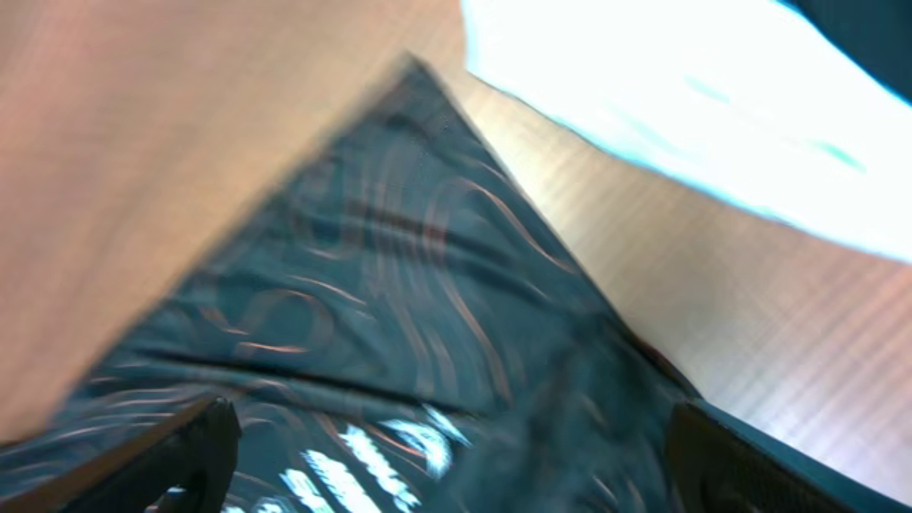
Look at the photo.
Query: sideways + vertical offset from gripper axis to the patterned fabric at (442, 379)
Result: left by 7 mm, down by 122 mm
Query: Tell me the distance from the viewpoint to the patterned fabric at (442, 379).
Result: ~292 mm
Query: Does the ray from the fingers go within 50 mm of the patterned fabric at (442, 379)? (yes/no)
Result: no
